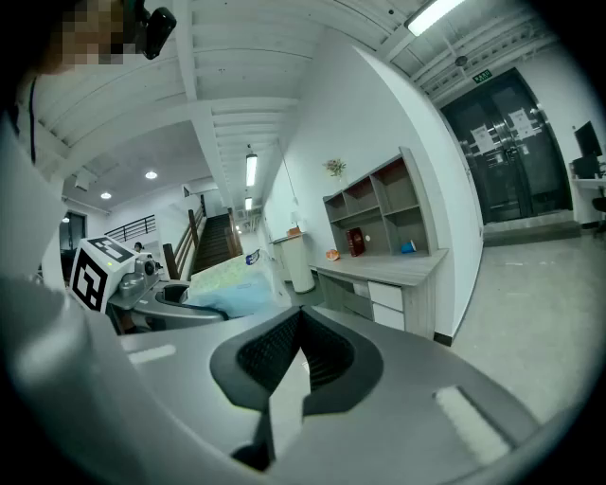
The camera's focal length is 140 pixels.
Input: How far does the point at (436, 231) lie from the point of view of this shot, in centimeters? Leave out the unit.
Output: 64
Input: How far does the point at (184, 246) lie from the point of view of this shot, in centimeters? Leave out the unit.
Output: 315
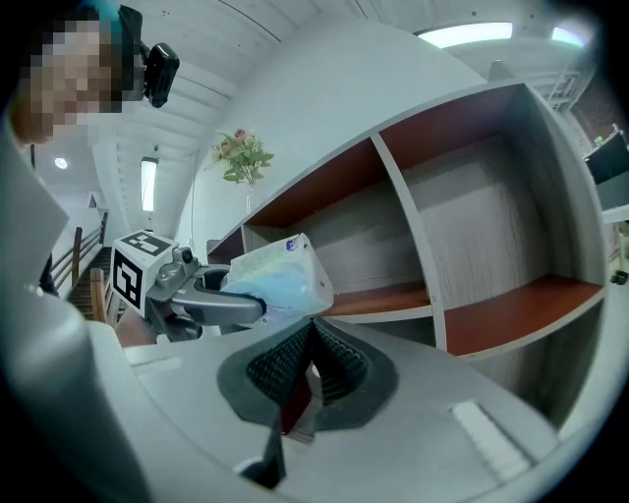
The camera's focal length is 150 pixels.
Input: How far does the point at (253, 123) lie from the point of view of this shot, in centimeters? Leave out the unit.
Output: 58
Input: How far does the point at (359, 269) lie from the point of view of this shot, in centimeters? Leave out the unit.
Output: 30
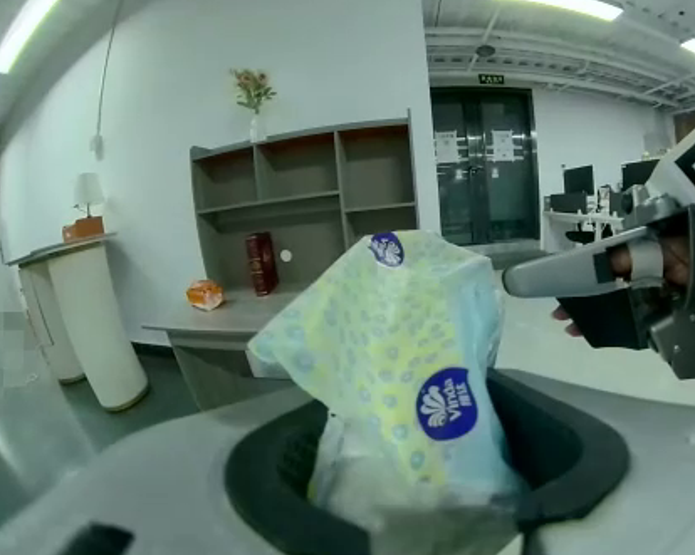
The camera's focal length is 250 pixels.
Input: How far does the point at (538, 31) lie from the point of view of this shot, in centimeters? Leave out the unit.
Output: 140
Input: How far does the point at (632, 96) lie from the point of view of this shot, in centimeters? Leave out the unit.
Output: 164
